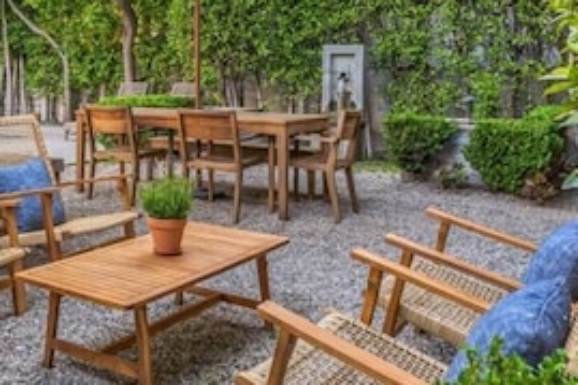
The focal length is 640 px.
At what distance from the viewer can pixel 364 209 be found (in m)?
5.58

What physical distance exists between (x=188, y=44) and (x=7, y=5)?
4.82 meters

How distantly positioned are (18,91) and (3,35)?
3.93 ft

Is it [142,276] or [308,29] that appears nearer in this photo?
[142,276]

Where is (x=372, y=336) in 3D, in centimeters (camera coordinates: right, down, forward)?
(24, 45, 218)

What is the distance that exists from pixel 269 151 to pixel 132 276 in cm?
285

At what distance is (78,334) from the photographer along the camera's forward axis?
2907mm

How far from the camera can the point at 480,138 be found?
20.4ft

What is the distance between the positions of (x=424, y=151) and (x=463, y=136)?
38 centimetres

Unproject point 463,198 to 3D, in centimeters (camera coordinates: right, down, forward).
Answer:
(149, 3, 615)

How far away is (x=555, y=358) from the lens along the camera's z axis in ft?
4.08

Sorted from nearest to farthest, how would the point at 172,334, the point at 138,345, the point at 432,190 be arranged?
the point at 138,345, the point at 172,334, the point at 432,190

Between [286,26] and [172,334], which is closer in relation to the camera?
[172,334]

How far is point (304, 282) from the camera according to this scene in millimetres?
3758

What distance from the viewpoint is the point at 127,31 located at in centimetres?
982

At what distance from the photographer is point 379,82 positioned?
8.06 m

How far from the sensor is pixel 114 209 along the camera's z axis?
527cm

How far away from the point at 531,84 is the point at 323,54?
90.3 inches

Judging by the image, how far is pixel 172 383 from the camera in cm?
255

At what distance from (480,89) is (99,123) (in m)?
4.05

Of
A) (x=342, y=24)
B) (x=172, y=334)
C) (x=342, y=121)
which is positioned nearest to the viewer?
(x=172, y=334)

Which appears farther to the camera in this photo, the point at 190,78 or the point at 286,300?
the point at 190,78

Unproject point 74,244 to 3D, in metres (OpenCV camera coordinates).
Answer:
(-1.51, 0.36, 4.37)
